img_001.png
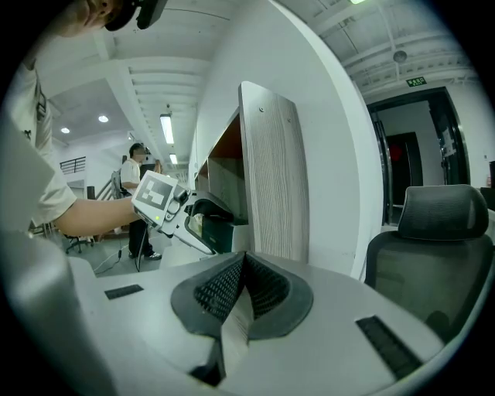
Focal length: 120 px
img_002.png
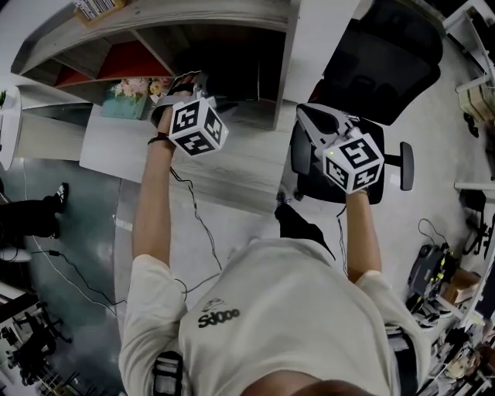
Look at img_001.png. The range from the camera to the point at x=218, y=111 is sixty-eight centimetres.
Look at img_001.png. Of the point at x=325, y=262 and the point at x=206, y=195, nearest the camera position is the point at x=325, y=262.
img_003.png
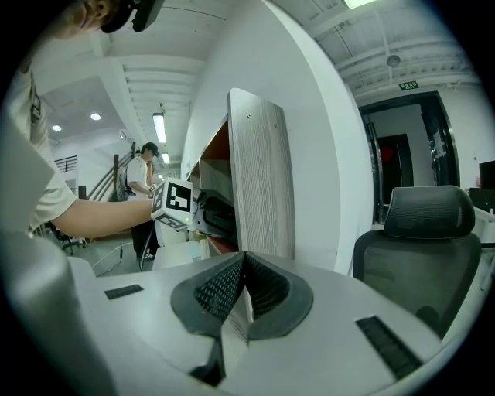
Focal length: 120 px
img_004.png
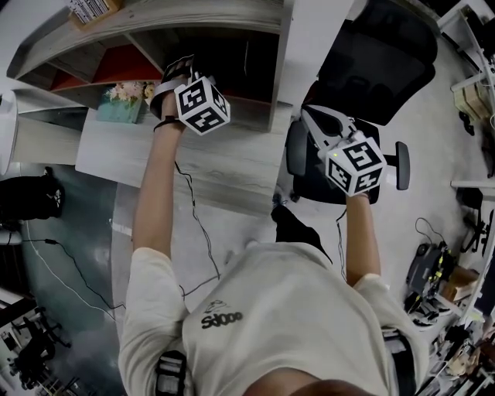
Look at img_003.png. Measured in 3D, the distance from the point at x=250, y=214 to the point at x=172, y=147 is four hundred thirty centimetres.
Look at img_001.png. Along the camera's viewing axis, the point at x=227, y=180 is forty centimetres out.
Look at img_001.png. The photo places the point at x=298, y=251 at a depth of twenty centimetres.
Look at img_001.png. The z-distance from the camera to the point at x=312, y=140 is twenty centimetres.
